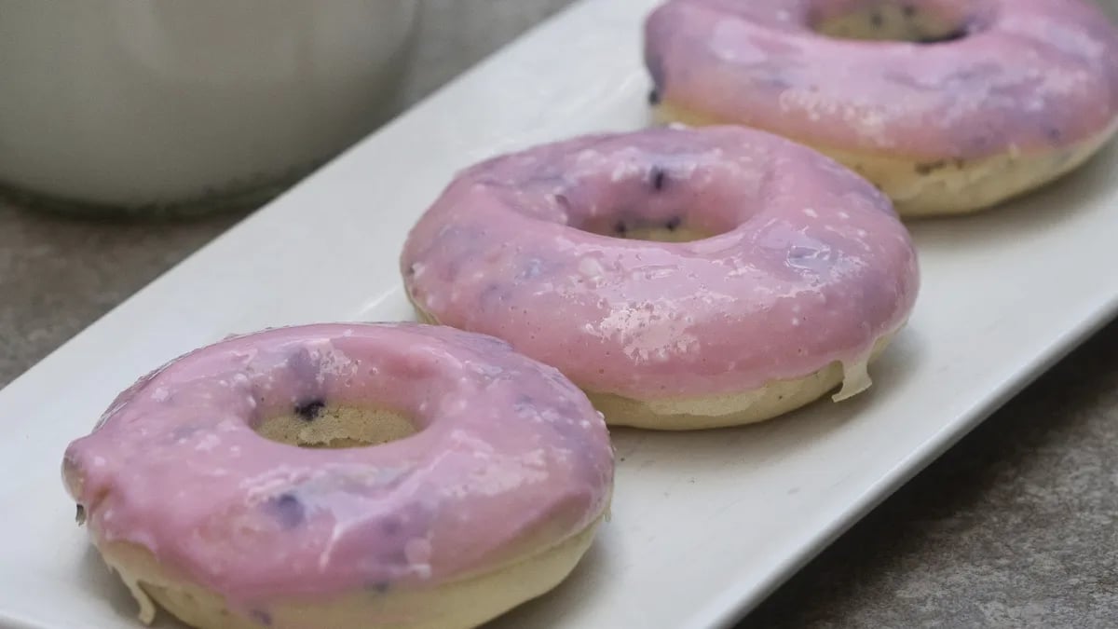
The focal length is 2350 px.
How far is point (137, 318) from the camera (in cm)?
38.7
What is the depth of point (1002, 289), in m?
0.405
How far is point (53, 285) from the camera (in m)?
0.437
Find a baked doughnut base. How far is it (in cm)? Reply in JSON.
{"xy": [730, 403], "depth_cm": 36.5}
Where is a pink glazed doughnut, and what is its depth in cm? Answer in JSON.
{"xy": [677, 301], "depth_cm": 36.2}
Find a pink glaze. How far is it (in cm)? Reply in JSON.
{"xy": [342, 499], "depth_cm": 31.6}
